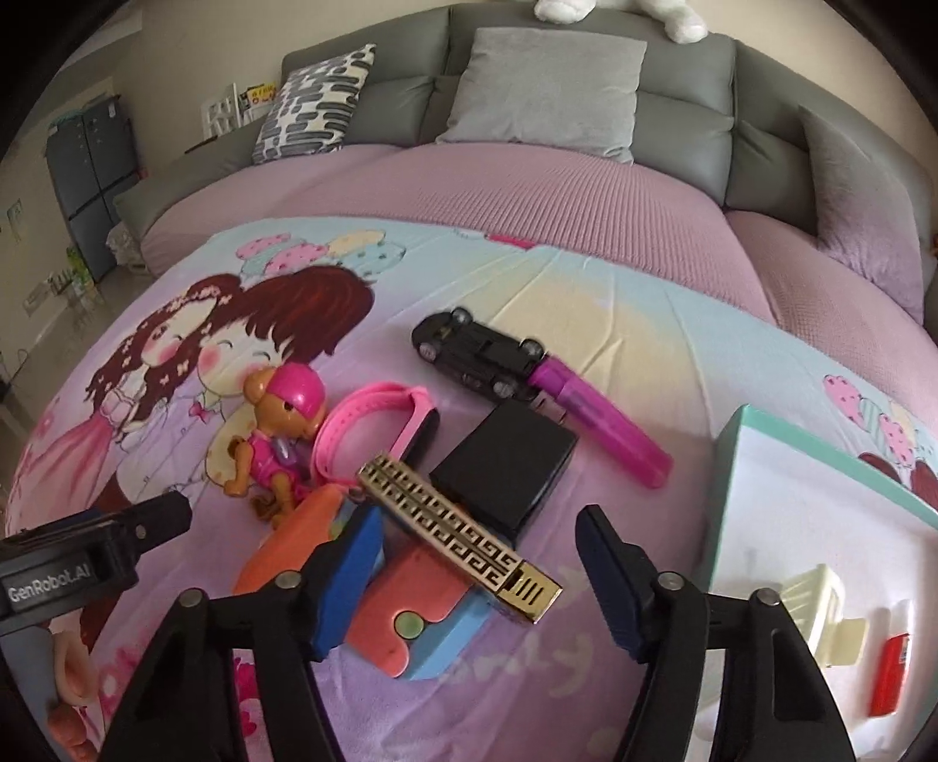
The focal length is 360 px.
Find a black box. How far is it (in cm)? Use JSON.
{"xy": [503, 465], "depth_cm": 13.7}
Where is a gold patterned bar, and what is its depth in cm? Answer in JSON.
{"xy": [461, 537], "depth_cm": 11.2}
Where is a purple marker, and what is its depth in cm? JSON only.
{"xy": [597, 422], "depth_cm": 15.6}
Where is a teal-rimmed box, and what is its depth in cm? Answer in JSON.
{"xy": [727, 469], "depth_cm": 12.7}
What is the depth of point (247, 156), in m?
0.831
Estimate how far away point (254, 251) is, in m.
0.311
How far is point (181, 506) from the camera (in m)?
0.115
